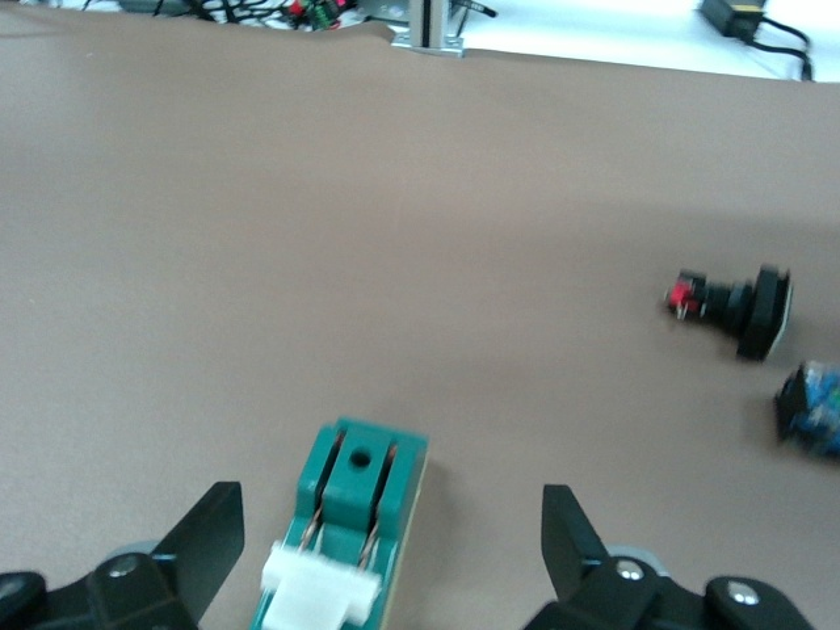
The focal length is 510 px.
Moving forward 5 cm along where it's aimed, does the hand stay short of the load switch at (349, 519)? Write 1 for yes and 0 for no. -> 0
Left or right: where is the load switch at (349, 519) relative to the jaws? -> left
